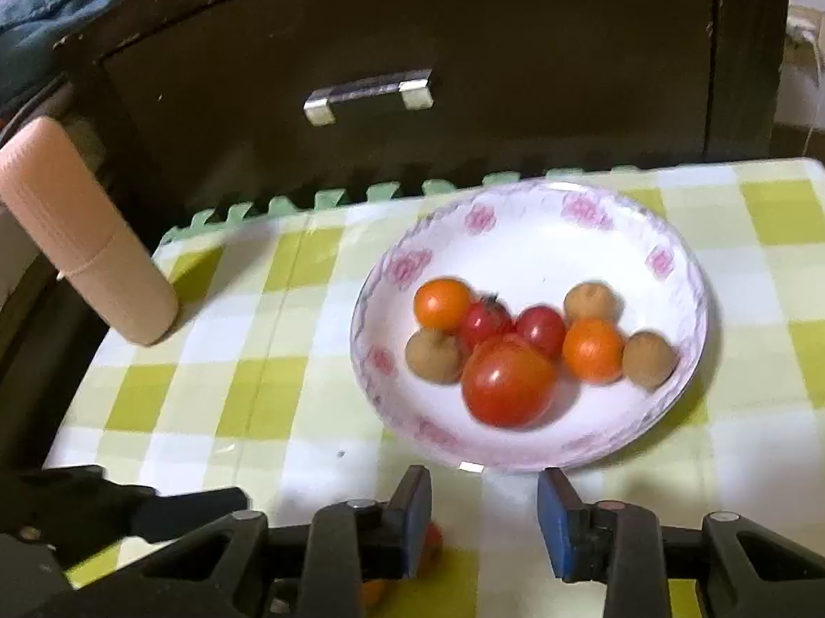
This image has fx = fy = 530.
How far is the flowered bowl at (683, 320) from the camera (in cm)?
26.7
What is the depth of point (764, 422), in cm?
23.0
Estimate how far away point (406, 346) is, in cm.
26.7
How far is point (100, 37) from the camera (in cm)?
27.0
